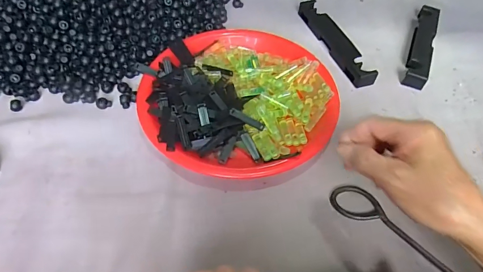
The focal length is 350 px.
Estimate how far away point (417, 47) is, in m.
0.539
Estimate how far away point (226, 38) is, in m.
0.451
